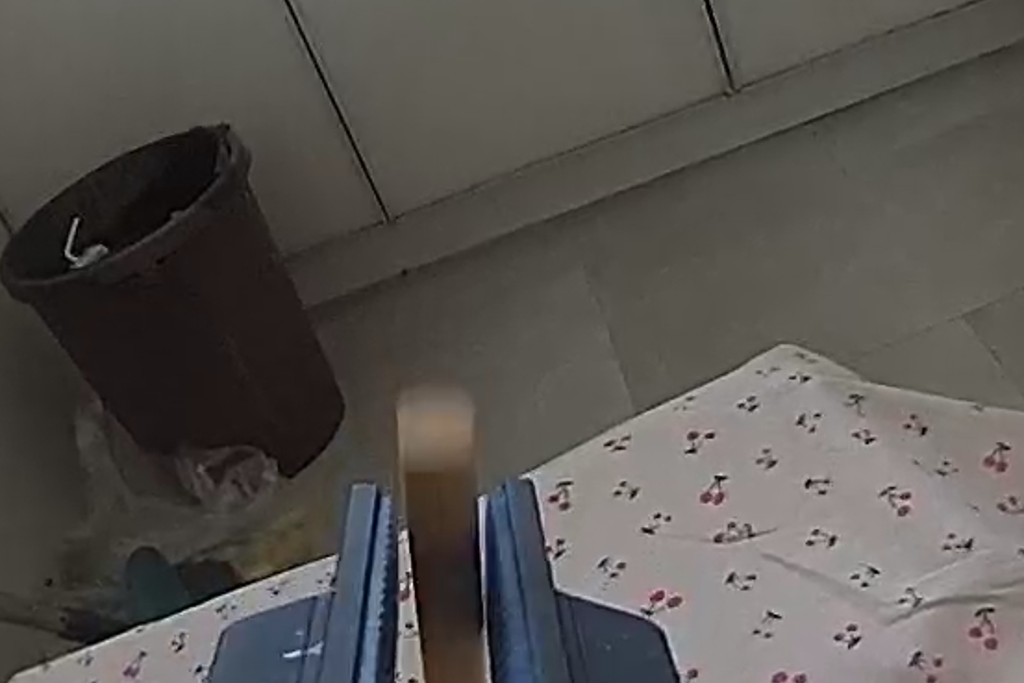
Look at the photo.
Can I get the width of the bin? (Unit: centimeters)
21.4 centimeters
